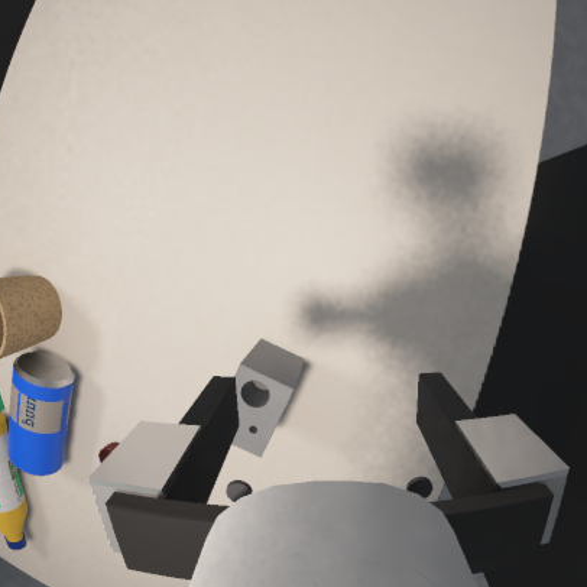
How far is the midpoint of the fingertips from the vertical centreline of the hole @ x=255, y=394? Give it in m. 0.07 m
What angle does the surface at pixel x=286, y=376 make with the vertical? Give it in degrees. 0°
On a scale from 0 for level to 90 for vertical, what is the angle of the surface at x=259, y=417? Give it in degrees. 0°
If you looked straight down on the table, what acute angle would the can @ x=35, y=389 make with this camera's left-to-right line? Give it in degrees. 70°
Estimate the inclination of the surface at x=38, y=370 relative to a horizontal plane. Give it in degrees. 89°
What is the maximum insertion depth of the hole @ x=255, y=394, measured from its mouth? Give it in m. 0.04 m
